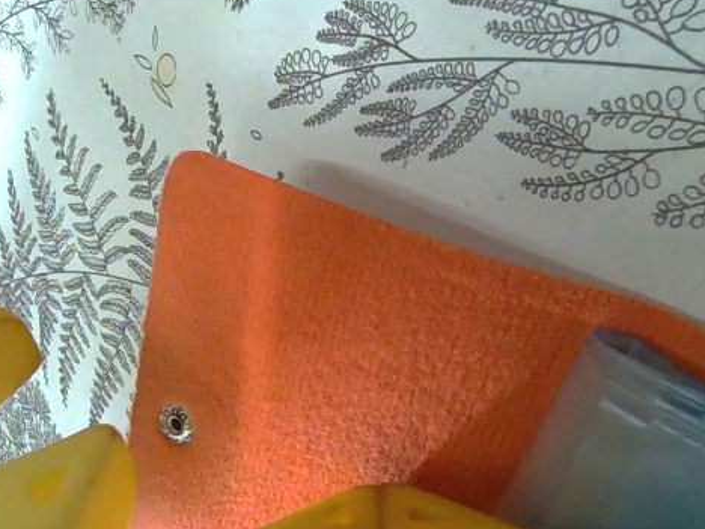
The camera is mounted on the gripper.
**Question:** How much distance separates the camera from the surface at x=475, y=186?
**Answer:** 8.9cm

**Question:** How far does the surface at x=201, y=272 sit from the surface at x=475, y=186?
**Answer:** 4.9cm

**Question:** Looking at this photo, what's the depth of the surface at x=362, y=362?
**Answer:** 8.9cm

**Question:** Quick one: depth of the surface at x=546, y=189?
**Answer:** 8.2cm

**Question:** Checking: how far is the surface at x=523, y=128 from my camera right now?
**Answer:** 8.4cm

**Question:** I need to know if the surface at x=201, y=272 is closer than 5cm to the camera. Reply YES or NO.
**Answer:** NO

